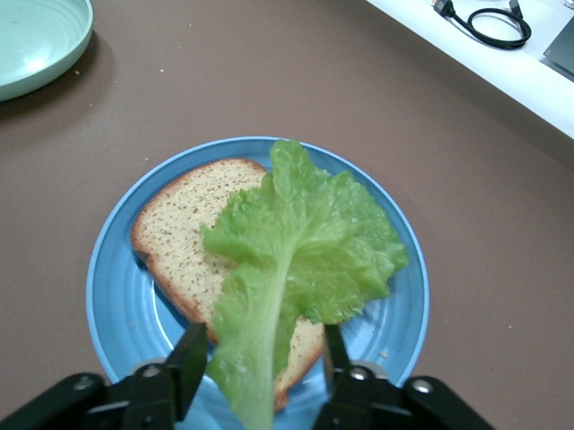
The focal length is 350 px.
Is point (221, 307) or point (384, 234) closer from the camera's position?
point (221, 307)

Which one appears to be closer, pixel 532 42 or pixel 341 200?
pixel 341 200

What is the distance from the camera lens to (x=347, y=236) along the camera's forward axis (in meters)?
0.20

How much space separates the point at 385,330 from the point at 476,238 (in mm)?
117

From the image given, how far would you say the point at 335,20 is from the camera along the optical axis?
16.23 inches

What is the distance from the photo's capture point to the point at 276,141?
0.827 feet

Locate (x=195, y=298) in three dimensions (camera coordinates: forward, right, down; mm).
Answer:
(188, -51, 45)

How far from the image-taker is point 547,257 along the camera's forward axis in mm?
267

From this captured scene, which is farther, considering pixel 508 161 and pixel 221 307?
pixel 508 161

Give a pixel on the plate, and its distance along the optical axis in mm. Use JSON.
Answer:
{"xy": [108, 296], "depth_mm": 187}

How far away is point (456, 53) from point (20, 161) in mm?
458

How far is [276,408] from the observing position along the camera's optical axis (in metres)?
0.17

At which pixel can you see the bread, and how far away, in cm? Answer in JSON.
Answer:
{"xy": [180, 233], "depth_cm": 20.6}

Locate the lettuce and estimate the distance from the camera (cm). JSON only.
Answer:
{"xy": [296, 243], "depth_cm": 18.7}

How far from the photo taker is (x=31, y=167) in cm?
24.8

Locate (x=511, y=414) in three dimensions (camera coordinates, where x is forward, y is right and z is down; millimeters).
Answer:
(202, 131, 116)

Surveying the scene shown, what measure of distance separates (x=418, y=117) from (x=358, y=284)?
0.21 m

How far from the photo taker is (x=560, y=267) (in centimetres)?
26.3

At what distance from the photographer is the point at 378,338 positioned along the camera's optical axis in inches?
8.11

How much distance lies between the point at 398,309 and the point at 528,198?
0.589 ft
